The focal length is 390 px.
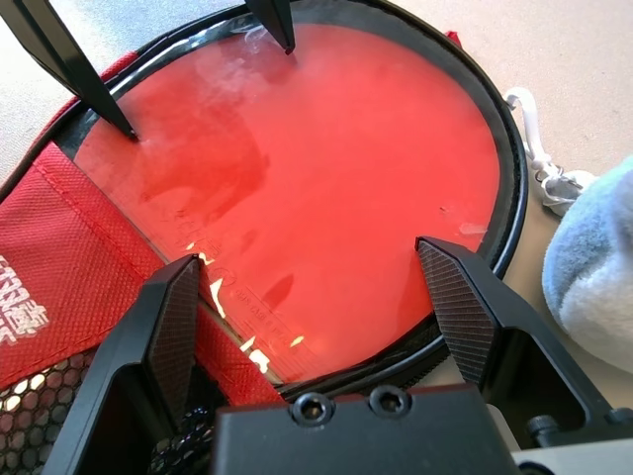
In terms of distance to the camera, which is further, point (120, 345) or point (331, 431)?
point (120, 345)

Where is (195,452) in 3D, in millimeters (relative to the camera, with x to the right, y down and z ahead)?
(-30, 57, 101)

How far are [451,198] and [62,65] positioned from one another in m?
0.14

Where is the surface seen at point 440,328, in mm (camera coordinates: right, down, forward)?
(35, 25, 106)

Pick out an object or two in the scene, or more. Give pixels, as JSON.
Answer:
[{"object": "small white fitting", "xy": [534, 149]}]

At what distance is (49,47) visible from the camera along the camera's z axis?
0.13 meters

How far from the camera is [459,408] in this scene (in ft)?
0.19

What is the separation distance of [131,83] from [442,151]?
0.393 ft

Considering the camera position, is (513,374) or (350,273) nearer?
(513,374)

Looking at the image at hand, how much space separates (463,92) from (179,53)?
0.11m

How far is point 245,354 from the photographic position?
0.11 meters

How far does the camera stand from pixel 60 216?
13.8cm

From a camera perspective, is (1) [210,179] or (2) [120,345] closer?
(2) [120,345]

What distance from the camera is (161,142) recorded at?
0.453 ft

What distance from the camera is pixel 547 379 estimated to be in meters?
0.07

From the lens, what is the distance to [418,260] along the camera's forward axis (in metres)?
0.12

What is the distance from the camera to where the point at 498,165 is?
0.431 feet

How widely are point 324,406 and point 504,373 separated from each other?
44 millimetres
